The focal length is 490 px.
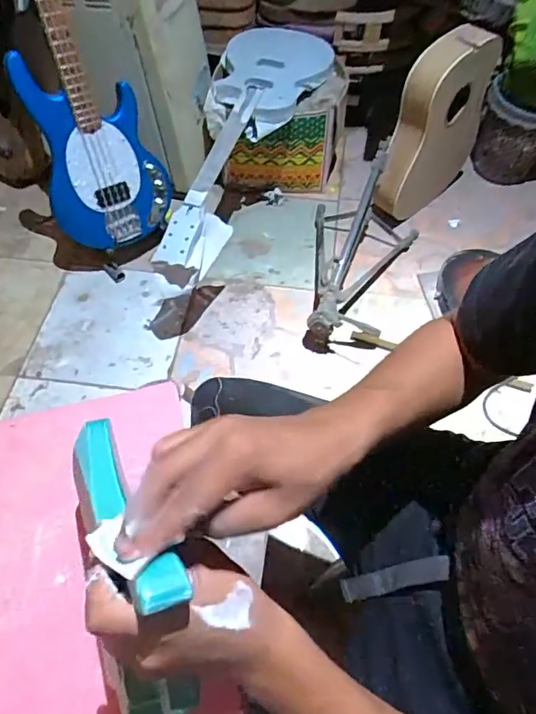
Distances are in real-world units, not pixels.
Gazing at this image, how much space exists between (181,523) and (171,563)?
22mm

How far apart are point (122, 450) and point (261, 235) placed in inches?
37.62

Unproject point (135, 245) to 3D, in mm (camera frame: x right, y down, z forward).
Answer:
(-395, -331, 1458)

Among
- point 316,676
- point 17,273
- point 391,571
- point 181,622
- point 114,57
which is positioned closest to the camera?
point 181,622

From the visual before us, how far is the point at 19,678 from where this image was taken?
0.592 metres

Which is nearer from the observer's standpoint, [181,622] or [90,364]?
[181,622]

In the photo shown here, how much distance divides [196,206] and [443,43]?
0.698 m

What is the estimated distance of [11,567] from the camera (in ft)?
2.159

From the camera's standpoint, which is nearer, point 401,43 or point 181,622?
point 181,622

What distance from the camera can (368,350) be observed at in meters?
1.325

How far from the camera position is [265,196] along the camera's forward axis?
161.4 centimetres

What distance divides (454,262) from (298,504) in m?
1.245

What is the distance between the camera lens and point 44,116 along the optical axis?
1155 mm

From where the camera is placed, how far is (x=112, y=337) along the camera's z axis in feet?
4.435

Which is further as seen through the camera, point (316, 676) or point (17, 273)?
point (17, 273)

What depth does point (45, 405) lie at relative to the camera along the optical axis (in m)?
1.303

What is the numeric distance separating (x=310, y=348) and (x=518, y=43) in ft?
3.407

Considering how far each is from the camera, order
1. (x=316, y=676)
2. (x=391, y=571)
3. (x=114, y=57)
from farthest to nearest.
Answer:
1. (x=114, y=57)
2. (x=391, y=571)
3. (x=316, y=676)

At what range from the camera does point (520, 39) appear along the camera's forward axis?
1.374 m

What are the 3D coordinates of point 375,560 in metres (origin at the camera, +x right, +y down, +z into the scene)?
(0.118, 0.223, 0.539)

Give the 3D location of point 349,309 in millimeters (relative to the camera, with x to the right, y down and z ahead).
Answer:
(224, -131, 1353)

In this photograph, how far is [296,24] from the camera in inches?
59.93

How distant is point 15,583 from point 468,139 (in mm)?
1597
